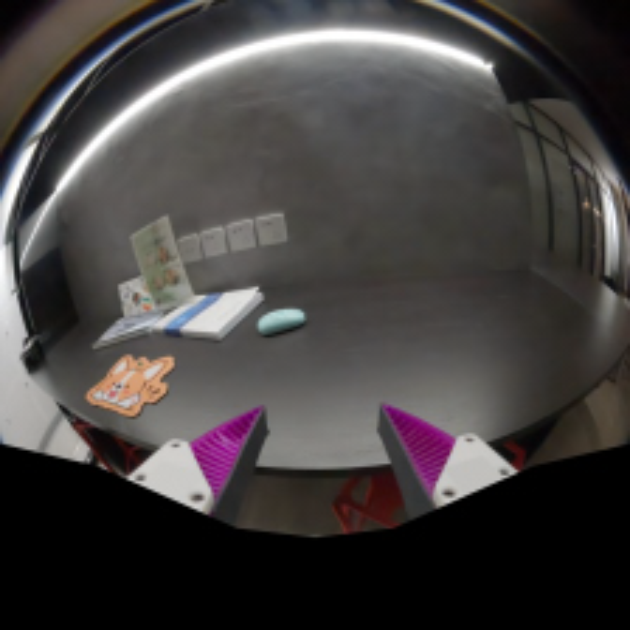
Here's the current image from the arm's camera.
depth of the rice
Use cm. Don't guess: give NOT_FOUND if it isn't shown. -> NOT_FOUND
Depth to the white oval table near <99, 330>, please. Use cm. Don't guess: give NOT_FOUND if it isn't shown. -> NOT_FOUND
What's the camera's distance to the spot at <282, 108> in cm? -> 53.8 cm.
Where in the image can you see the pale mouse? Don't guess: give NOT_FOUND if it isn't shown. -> <282, 322>
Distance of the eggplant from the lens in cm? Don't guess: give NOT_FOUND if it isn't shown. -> NOT_FOUND
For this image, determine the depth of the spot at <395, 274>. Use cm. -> 75.0 cm.
